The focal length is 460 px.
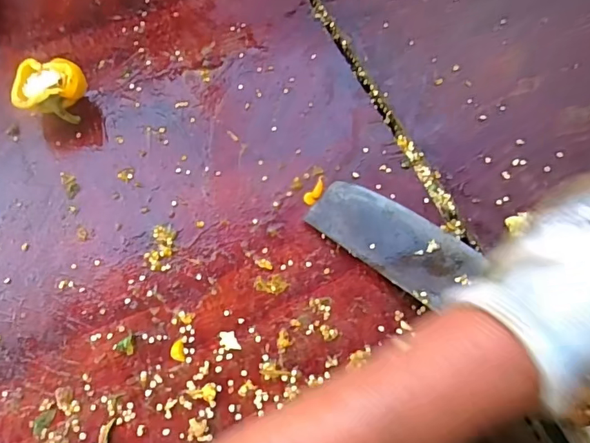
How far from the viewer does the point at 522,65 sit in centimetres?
50.2

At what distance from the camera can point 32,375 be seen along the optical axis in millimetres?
334

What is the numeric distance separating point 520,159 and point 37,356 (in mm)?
453

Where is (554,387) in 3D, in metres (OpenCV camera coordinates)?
(0.100, 0.065, 0.188)

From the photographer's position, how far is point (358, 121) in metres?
0.456

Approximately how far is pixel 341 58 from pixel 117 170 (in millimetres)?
257

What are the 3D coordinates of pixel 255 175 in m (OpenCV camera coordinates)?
(-0.039, -0.042, 0.422)

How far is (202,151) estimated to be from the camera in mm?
431

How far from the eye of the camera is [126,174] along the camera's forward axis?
16.39 inches

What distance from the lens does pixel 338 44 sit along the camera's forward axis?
50.7cm

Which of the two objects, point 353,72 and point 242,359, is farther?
point 353,72

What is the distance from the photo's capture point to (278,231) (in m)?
0.400

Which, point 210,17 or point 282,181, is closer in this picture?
point 282,181

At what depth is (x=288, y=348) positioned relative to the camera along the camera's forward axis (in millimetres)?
356

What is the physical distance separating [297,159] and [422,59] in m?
0.179

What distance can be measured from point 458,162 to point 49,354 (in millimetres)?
391

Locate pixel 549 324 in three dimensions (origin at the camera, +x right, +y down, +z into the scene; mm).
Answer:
(100, 41, 192)

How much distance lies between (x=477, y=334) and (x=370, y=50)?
0.375 metres

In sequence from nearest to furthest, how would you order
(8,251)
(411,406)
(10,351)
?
(411,406)
(10,351)
(8,251)

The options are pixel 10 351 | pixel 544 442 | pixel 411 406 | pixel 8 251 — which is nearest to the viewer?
pixel 411 406

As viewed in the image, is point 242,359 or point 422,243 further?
point 422,243

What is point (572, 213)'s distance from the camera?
0.216 metres

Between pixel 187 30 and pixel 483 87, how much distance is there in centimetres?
31.2
